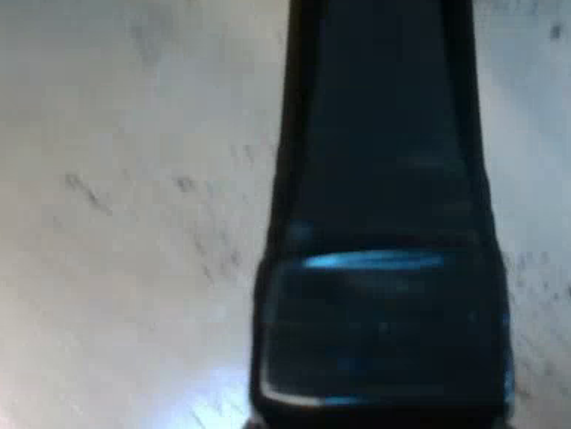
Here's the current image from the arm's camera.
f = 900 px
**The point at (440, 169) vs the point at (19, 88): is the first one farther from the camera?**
No

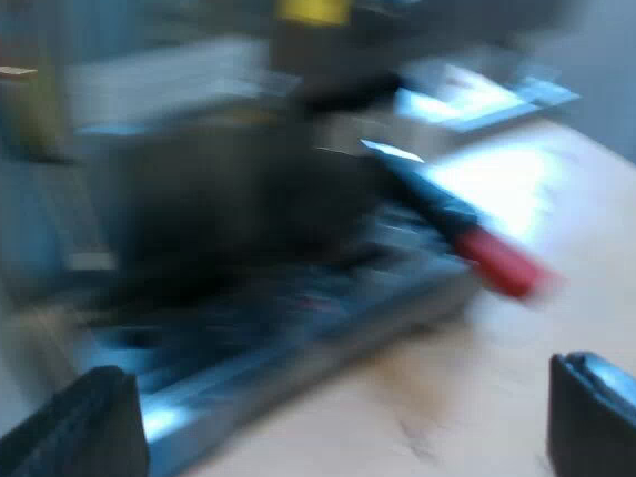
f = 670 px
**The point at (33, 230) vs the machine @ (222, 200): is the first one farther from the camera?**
No

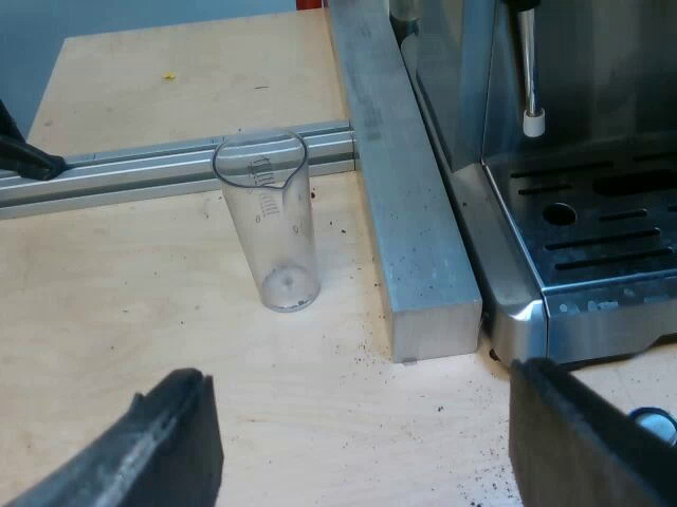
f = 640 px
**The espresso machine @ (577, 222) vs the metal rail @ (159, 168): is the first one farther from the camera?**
No

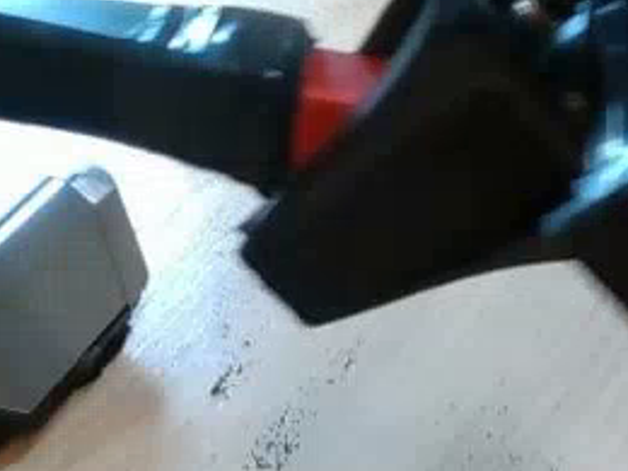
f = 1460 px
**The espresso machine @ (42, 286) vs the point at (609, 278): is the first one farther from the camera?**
Yes

